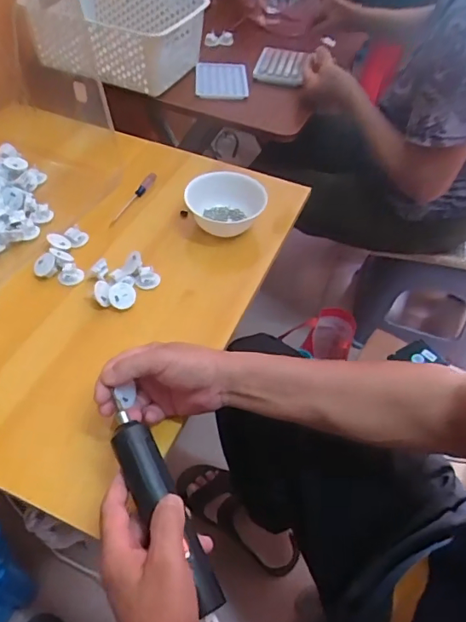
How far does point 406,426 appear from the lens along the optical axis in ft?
1.461

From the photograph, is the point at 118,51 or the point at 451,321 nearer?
the point at 118,51

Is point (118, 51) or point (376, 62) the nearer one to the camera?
point (118, 51)

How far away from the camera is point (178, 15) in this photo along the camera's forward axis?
93.2 cm

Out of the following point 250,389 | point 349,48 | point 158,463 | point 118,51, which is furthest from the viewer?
point 349,48

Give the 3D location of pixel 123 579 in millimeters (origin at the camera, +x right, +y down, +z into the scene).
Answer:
(-78, 191, 338)

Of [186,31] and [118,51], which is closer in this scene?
[118,51]

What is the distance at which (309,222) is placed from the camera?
1.071m

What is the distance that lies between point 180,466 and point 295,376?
1.924ft

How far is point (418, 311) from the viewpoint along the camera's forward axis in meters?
1.336

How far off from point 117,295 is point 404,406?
0.349 meters

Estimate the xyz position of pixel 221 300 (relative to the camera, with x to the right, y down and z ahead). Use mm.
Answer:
(-15, -14, 636)

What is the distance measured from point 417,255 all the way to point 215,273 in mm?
518

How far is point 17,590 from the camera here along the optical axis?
76.1 centimetres

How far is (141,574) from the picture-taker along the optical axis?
13.15 inches

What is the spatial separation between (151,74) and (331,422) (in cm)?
70.4

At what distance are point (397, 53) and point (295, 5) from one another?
0.933 ft

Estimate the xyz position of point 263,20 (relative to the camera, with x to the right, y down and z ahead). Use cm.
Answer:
(6.8, -65.5, 110.7)

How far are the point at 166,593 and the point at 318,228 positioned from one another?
86.8cm

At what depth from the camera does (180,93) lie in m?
0.885

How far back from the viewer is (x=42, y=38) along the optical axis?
0.879 meters

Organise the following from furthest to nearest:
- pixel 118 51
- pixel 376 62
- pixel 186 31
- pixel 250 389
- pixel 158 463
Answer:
pixel 376 62
pixel 186 31
pixel 118 51
pixel 250 389
pixel 158 463

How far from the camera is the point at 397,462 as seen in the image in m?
0.552
